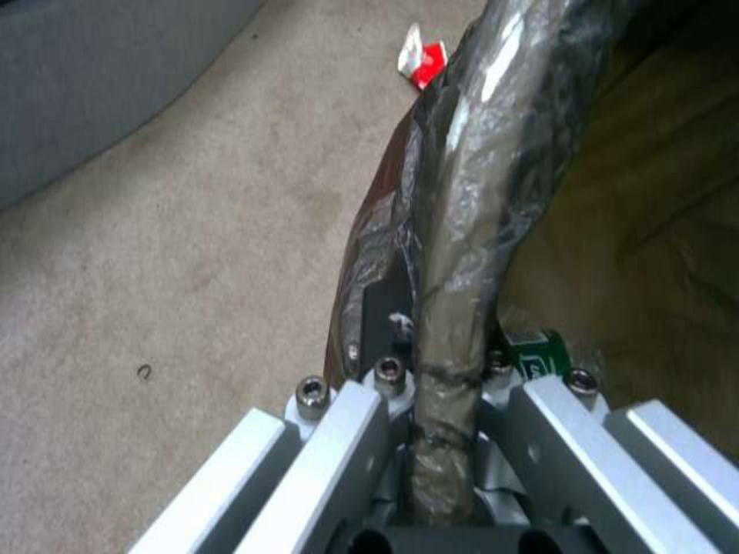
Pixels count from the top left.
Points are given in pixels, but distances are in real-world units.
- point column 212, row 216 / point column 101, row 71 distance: 22.0cm
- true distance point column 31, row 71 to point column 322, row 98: 41.9cm
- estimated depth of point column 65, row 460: 36.3cm
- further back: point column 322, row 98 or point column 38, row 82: Point column 322, row 98
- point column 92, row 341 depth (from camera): 42.9cm
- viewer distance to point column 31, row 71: 46.0cm
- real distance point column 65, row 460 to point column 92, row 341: 10.6cm
